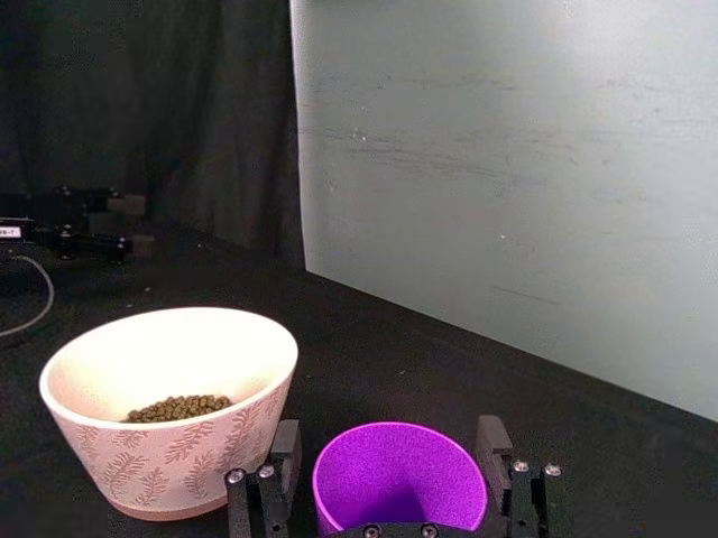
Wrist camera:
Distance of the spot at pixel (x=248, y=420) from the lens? ~21.8 centimeters
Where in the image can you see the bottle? The camera can't see the bottle from here.
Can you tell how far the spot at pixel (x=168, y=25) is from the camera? ~81.2 centimeters
